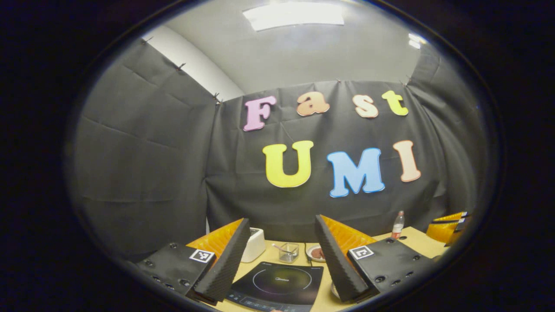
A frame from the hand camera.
how much farther is the point at (270, 66) compared to the point at (253, 121)
(A) 70.3 cm
(B) 35.8 cm
(C) 50.2 cm
(D) 98.5 cm
(D) 98.5 cm
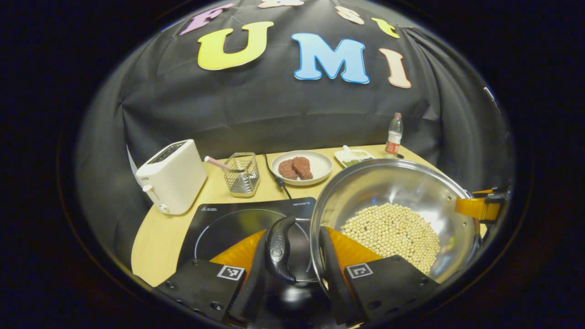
how much farther is the point at (190, 213) compared to the point at (376, 190)
(A) 92.9 cm
(B) 46.4 cm
(C) 11.6 cm
(D) 23.2 cm
(C) 11.6 cm
